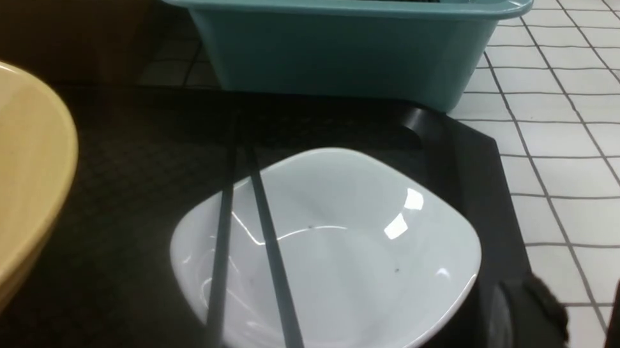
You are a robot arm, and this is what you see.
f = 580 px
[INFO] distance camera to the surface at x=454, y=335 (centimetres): 25.1
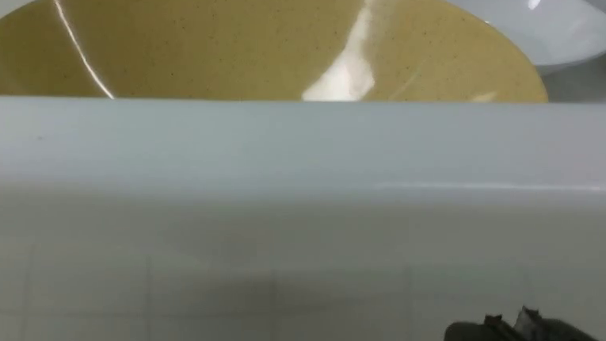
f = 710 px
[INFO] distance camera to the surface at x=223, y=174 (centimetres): 13.0
